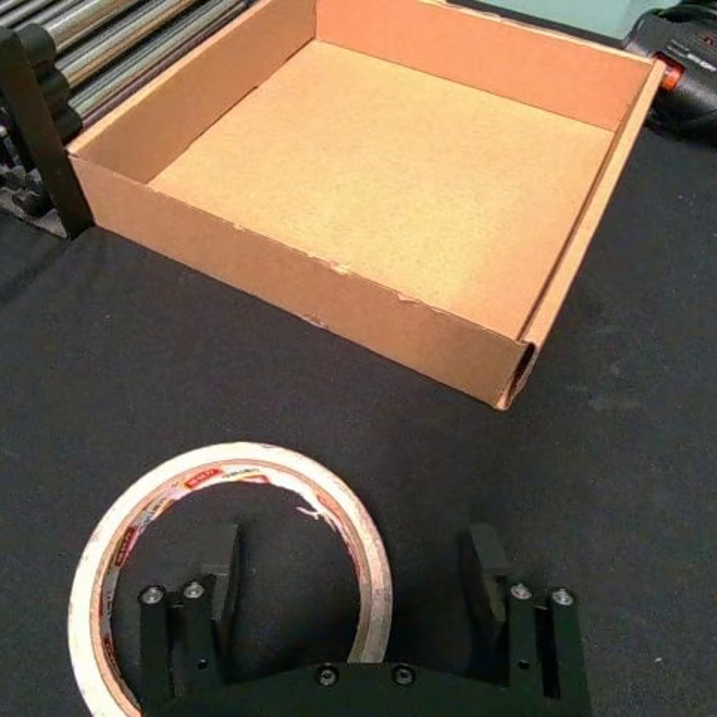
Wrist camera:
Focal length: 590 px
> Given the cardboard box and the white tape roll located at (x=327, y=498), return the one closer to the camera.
The white tape roll
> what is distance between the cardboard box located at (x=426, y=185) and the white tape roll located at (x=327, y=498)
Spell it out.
Seventeen centimetres
